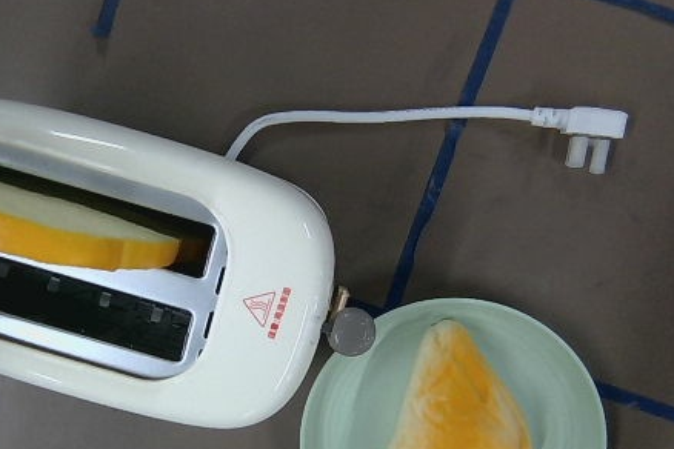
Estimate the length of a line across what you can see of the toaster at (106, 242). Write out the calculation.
Real size ≈ 12.9 cm
Edge pixels: (64, 394), (138, 132)
Apparent size = sqrt((138 - 64)^2 + (394 - 132)^2) = 272 px
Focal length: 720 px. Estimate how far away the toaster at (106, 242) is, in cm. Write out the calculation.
Distance from the camera = focal length * real size / apparent size = 720 * 12.9 / 272 = 34.1 cm
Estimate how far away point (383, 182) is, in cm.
47.1
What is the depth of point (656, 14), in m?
0.445
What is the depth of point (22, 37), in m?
0.478
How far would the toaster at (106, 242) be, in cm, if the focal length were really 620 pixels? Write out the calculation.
Distance from the camera = focal length * real size / apparent size = 620 * 12.9 / 272 = 29.4 cm
